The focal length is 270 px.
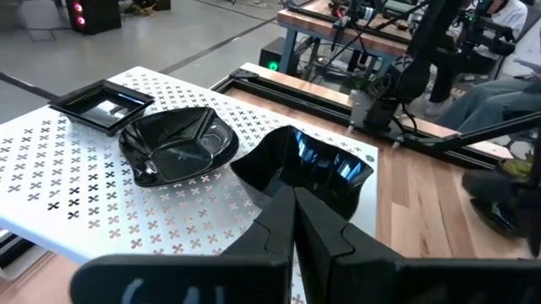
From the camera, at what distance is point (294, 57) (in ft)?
6.005

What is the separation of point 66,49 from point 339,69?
8.781ft

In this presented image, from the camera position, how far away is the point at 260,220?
0.075 metres

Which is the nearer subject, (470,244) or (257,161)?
(257,161)

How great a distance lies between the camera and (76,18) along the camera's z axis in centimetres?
281.9

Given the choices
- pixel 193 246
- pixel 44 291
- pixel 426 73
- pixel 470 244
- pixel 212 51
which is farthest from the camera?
pixel 212 51

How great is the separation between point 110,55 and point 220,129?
2.996 m

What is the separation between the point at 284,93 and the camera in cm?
72.0

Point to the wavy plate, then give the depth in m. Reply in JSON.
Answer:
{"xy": [308, 165], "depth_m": 0.241}

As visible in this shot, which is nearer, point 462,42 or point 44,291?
point 44,291

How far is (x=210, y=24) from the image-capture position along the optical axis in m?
3.964

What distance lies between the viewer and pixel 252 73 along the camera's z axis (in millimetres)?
739

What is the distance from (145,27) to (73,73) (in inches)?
56.48

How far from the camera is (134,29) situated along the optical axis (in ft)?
10.652

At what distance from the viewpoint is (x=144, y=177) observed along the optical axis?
192 millimetres

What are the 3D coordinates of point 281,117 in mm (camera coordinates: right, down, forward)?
(11, -43, 328)

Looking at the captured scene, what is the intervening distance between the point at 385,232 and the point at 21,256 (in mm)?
476

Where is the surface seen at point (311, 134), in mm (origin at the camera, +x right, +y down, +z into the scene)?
(44, -22, 310)
